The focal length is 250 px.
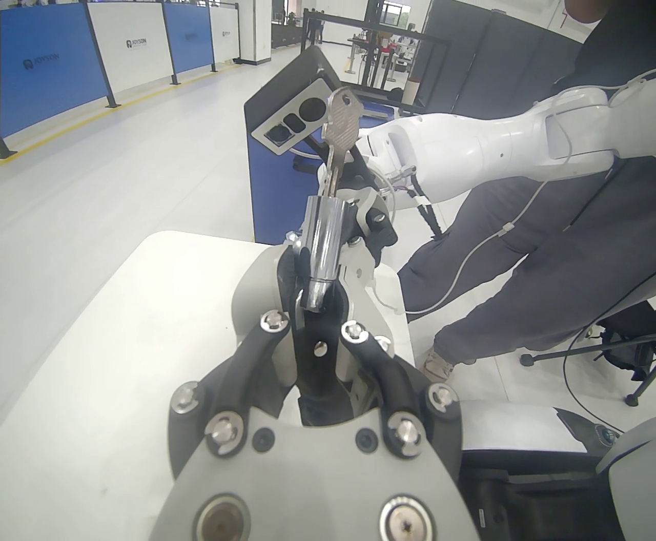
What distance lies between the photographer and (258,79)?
174.20 inches

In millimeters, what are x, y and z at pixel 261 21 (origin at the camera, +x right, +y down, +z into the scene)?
(-1177, -5112, 4720)

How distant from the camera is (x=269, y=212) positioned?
771 millimetres

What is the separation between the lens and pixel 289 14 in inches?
203.86

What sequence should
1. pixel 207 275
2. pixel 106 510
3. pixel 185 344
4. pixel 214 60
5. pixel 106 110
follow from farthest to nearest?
pixel 214 60 → pixel 106 110 → pixel 207 275 → pixel 185 344 → pixel 106 510

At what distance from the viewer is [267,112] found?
0.160m

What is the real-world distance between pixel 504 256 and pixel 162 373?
2.483 feet

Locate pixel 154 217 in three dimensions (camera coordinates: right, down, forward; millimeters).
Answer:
(-1081, -347, 1578)

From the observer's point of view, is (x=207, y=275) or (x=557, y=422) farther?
(x=557, y=422)

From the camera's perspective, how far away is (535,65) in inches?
120.00

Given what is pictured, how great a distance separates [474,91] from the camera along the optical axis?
3.467m

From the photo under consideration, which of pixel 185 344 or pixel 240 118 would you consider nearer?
pixel 185 344

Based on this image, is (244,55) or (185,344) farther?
(244,55)

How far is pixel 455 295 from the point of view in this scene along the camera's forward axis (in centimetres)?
77.3

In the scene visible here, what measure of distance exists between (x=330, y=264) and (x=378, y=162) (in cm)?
19.2

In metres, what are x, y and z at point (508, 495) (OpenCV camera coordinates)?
(0.513, 0.607, 0.596)

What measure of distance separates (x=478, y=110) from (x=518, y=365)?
4093 mm

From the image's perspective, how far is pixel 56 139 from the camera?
7.316ft

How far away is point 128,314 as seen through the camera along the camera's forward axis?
424 millimetres

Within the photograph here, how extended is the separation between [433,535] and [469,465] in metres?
0.889

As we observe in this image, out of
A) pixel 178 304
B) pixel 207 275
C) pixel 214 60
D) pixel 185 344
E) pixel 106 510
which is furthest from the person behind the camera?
pixel 214 60

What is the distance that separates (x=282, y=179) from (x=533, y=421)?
1.005 meters

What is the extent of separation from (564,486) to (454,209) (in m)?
1.980
